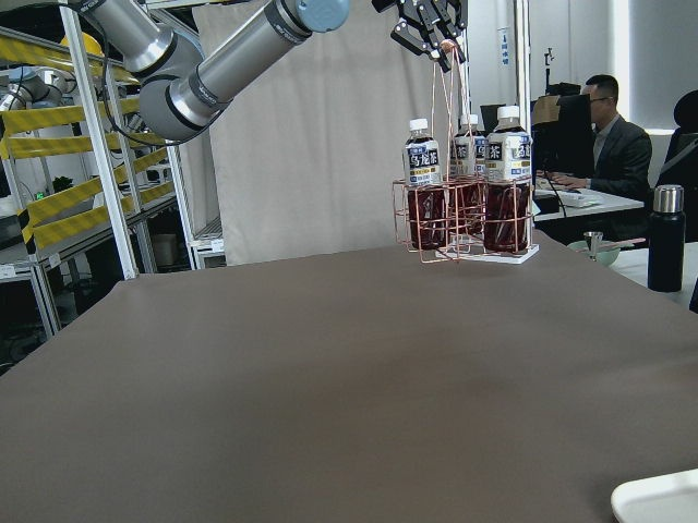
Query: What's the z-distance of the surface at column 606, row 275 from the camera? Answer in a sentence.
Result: Along the camera's viewing axis, the surface at column 606, row 275 is 1.04 m out.
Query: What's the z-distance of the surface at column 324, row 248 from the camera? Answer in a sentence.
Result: Along the camera's viewing axis, the surface at column 324, row 248 is 2.11 m out.
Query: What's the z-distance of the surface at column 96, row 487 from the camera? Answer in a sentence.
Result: Along the camera's viewing axis, the surface at column 96, row 487 is 0.57 m out.
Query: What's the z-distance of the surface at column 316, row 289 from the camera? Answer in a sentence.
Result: Along the camera's viewing axis, the surface at column 316, row 289 is 1.18 m out.
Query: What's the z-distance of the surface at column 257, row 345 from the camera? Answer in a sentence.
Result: Along the camera's viewing axis, the surface at column 257, row 345 is 0.90 m out.
